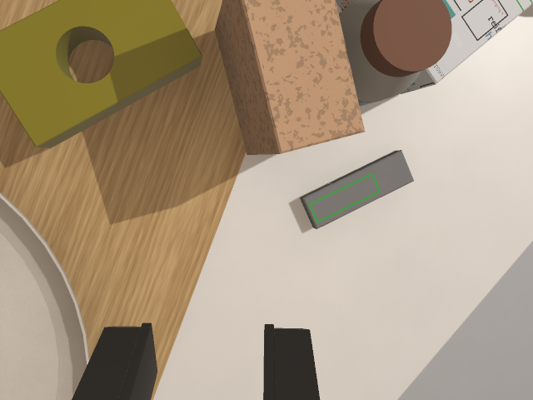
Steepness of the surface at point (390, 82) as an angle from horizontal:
68 degrees
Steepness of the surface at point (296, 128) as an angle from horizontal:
0 degrees
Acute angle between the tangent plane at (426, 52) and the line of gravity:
90 degrees
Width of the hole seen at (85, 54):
2.6 centimeters
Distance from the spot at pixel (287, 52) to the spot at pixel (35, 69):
12.2 centimeters
